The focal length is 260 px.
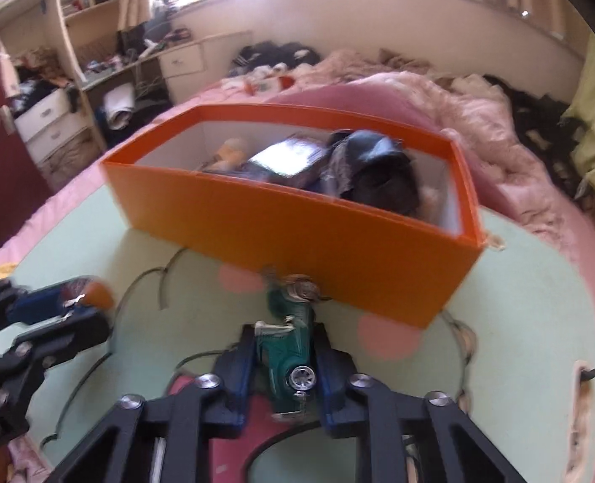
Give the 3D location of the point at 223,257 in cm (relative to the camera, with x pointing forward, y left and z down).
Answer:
(16.0, 4.7, 1.0)

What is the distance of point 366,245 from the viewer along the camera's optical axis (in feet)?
0.35

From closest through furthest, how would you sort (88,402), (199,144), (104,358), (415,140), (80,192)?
1. (88,402)
2. (104,358)
3. (415,140)
4. (199,144)
5. (80,192)

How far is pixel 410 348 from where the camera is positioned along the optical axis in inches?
4.85

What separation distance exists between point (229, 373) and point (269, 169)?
13.5cm

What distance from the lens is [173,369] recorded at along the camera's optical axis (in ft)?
0.37

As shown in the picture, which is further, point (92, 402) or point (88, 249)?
point (88, 249)

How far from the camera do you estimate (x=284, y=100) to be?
0.32 metres

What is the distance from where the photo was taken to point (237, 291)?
0.15 metres

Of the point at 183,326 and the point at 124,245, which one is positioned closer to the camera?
the point at 183,326

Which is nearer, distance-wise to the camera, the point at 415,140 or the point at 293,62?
the point at 415,140

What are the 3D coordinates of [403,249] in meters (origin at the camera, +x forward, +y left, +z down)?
(0.099, -0.043, 0.003)

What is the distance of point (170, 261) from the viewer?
165 millimetres

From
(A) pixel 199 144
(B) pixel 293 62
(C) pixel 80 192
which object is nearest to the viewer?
(A) pixel 199 144

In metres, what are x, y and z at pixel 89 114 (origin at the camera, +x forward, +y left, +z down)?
(1.189, 1.382, -0.919)

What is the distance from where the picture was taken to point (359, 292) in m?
0.13

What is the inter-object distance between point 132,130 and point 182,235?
1651 mm

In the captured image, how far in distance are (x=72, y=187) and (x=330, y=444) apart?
0.98m

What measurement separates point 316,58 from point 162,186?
1.29 m

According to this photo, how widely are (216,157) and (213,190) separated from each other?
134mm

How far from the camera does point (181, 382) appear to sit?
0.11 meters

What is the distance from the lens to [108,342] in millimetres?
118

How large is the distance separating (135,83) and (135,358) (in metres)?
2.00
